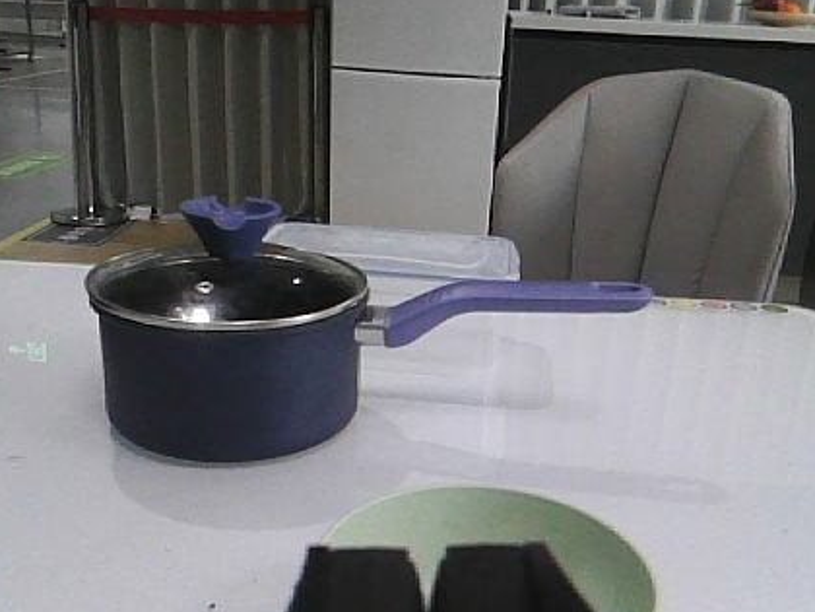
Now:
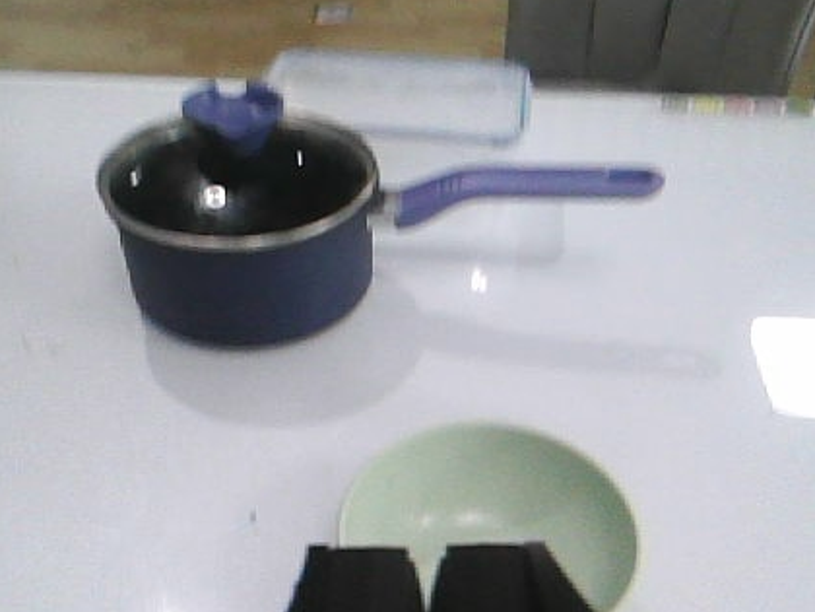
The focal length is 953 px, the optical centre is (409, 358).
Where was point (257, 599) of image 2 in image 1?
out of view
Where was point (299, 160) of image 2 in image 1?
[295, 282]
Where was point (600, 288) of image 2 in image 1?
[593, 427]
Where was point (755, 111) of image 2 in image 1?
[732, 307]
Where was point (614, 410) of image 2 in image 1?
[616, 524]
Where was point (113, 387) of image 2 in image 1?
[74, 491]
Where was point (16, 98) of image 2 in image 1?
[15, 275]
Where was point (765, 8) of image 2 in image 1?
[728, 270]
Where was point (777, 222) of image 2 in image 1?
[766, 384]
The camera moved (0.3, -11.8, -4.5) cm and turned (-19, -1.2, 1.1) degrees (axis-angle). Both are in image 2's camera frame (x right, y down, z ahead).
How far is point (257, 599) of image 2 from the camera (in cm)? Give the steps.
Match in image 1: out of view, so can't triangulate
Depth by eye: about 46.6 cm
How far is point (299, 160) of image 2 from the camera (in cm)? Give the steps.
Match in image 1: (295, 282)
Lens distortion: small
With the camera's turn undone = (295, 282) rotated by (19, 1.2, -1.1) degrees = (302, -55)
Disparity in y = -55 - 160 = -215 px
Pixels from centre = -55 - 358 = -413 px
Depth = (focal length * move down - pixels from centre * move ahead) / disparity = (953 * (-11.8) - (-413) * (-4.5)) / (-215) = (-11245.4 - 1858.5) / (-215) = -13103.9 / (-215) = 60.9 cm
